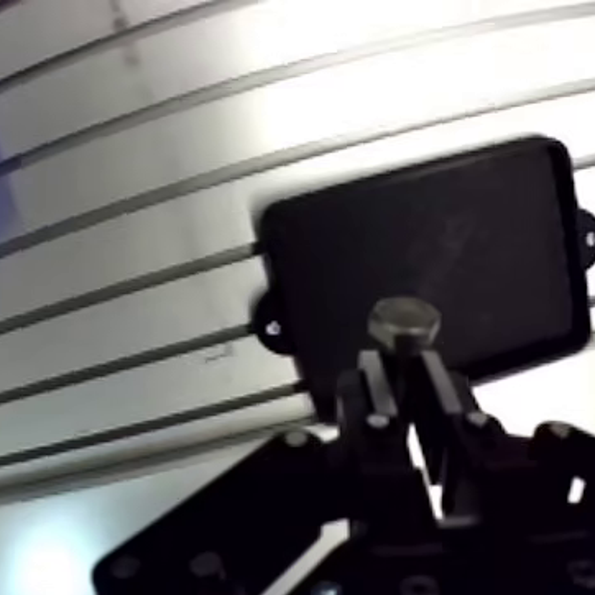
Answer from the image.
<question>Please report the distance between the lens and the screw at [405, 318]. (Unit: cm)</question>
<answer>17.0 cm</answer>
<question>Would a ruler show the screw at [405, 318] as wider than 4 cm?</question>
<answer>no</answer>
